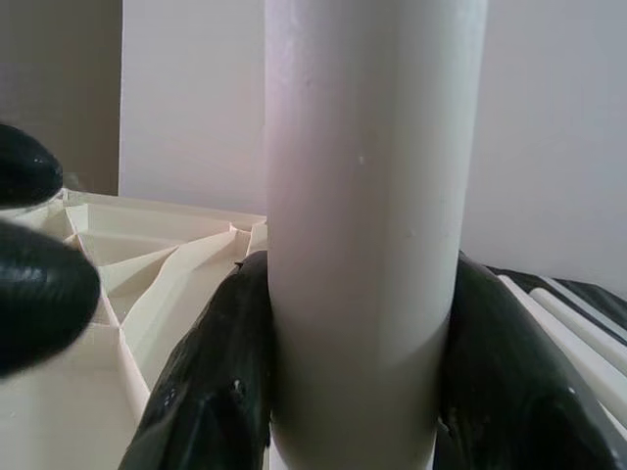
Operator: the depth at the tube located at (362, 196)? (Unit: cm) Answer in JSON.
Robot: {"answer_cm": 5.7}
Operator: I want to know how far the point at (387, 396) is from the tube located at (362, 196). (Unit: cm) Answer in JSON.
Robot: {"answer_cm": 3.3}
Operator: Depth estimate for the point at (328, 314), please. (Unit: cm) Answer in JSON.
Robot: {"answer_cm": 6.2}
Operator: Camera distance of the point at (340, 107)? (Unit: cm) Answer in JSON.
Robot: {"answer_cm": 5.6}
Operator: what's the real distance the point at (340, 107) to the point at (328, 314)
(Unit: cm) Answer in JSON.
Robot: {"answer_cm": 3.1}
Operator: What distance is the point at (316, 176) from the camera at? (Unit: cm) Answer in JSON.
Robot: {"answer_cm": 5.8}
